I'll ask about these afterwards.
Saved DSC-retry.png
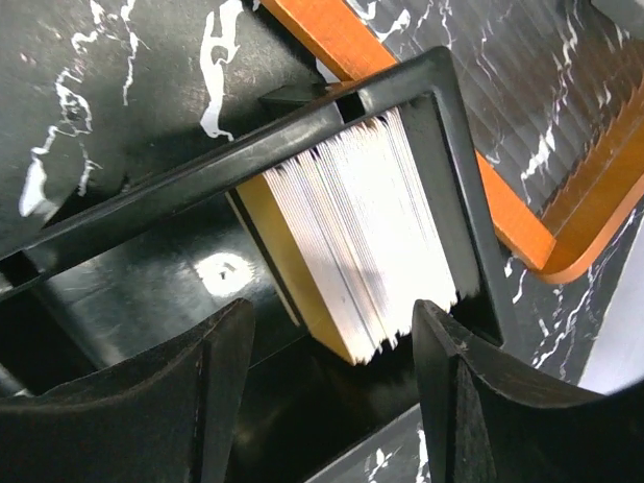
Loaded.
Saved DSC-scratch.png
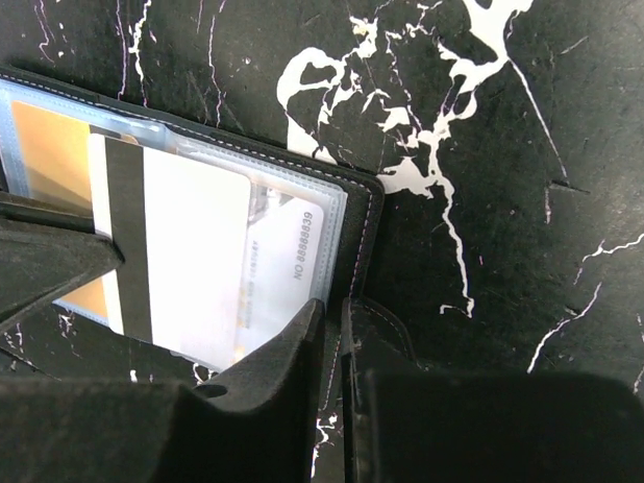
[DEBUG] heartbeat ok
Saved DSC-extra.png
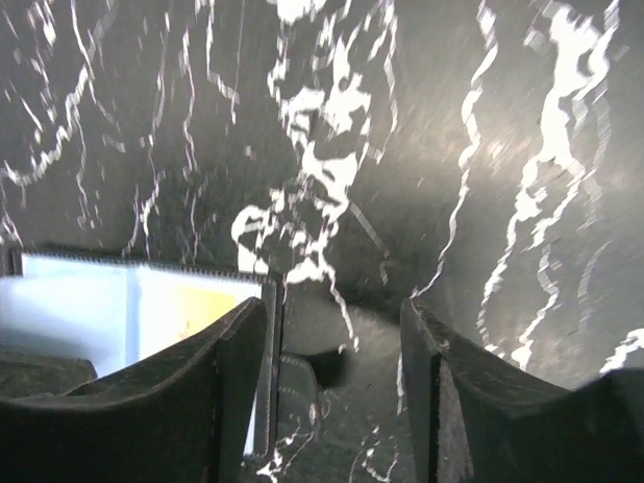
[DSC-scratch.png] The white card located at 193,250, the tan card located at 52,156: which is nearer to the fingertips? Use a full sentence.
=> For the white card located at 193,250 versus the tan card located at 52,156, the item nearer the tool tip is the white card.
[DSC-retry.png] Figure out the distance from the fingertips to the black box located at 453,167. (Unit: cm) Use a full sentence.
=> The black box located at 453,167 is located 6.1 centimetres from the end effector's fingertips.
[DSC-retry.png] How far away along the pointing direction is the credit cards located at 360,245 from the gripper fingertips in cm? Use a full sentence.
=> Along the tool axis, the credit cards located at 360,245 sit beyond the tool tip by 2.3 centimetres.
